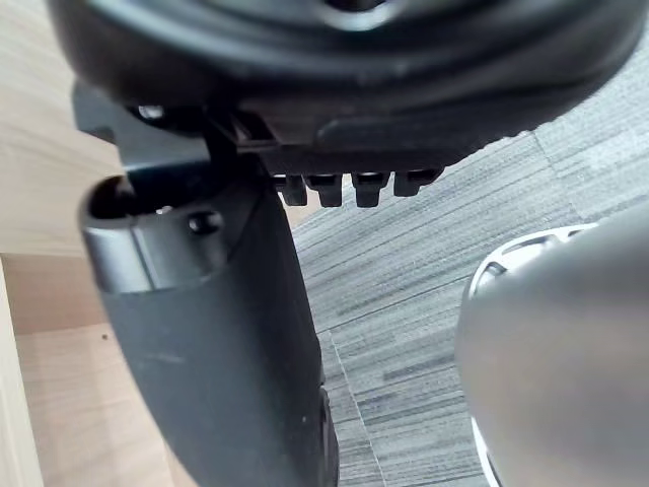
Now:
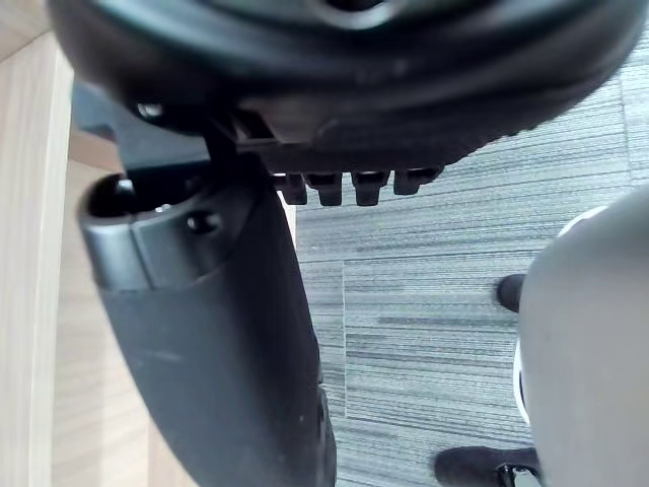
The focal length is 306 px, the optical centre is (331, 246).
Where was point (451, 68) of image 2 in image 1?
on the gripper
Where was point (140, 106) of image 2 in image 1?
on the gripper
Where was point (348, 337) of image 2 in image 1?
[360, 405]
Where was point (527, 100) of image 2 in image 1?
on the gripper
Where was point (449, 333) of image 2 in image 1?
[453, 369]
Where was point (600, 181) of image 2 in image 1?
[529, 181]
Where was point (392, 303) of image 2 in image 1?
[390, 357]
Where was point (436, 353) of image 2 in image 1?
[450, 394]
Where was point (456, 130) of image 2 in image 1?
on the gripper
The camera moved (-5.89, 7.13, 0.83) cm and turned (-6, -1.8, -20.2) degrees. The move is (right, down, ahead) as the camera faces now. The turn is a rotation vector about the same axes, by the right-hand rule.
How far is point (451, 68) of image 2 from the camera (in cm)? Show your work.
In image 1: it moves with the camera, so can't triangulate
Estimated depth ≈ 4.5 cm
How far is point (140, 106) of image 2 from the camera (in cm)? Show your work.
In image 1: it moves with the camera, so can't triangulate
Estimated depth ≈ 5.1 cm
